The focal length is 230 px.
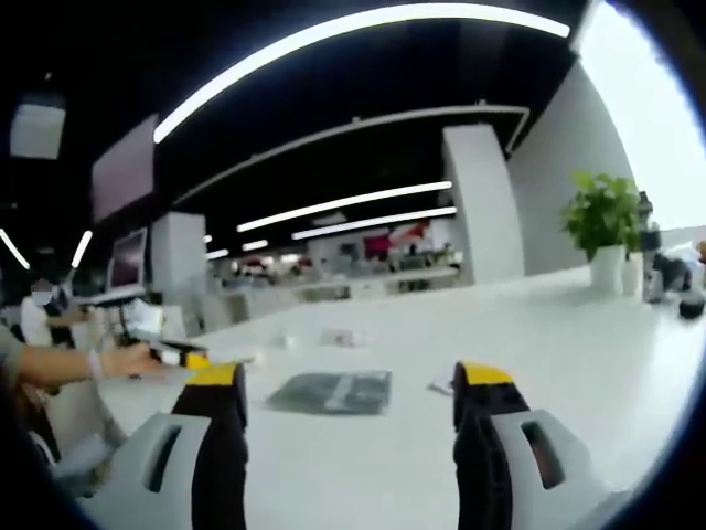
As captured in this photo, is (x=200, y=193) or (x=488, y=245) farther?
(x=200, y=193)

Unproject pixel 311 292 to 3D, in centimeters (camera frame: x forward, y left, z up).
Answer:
(330.4, 55.4, -39.5)

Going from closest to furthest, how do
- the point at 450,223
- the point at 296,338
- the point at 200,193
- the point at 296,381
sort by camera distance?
the point at 296,381 → the point at 296,338 → the point at 200,193 → the point at 450,223

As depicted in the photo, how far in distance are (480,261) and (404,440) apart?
273.8cm

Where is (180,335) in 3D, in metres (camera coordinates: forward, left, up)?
(1.708, 1.597, -0.665)

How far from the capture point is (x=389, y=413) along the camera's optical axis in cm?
22.5

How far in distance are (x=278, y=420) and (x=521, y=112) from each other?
3.54m

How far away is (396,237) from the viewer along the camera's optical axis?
17.011 ft

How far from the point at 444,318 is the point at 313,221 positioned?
5407 mm

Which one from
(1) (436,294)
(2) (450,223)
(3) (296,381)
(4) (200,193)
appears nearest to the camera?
(3) (296,381)

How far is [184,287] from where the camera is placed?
3.79 metres

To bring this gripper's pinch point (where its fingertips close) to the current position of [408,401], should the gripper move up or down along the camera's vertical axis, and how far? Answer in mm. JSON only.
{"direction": "down", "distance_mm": 110}

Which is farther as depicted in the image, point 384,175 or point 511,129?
point 384,175

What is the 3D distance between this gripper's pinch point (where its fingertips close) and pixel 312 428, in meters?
0.16

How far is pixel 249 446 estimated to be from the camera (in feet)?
0.56

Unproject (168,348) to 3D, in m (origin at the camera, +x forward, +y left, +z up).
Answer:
(0.326, 0.348, -0.160)

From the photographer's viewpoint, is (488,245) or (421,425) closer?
(421,425)

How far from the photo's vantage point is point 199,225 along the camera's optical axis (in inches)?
176.95

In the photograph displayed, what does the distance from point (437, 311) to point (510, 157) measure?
414.9 centimetres

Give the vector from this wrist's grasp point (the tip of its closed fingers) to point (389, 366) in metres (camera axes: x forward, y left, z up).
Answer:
(0.234, -0.054, -0.114)

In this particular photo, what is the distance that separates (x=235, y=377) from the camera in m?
0.09

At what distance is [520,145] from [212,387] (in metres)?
4.30

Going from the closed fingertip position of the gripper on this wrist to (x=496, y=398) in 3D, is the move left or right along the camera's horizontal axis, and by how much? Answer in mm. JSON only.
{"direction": "right", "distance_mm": 45}

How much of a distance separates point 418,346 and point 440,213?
16.557ft

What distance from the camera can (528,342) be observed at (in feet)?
0.99

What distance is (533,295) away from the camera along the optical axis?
59.5cm

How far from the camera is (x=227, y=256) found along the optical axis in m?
5.51
